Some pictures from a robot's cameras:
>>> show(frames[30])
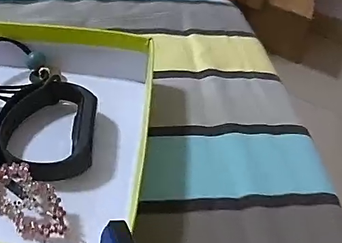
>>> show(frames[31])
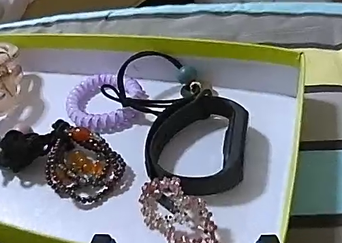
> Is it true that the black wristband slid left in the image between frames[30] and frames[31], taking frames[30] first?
no
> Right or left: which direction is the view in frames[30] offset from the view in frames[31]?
right
